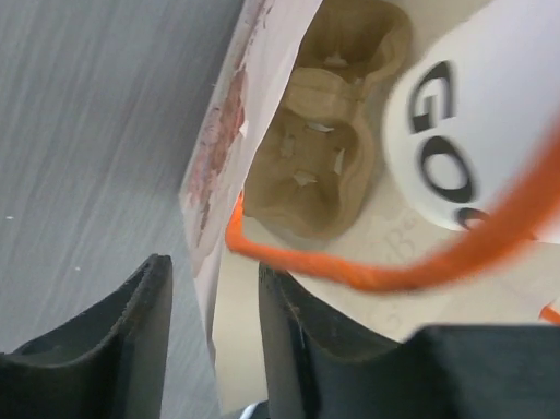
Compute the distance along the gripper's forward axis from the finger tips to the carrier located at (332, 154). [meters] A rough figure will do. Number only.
0.17
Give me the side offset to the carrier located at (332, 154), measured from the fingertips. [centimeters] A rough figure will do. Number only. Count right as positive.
+9
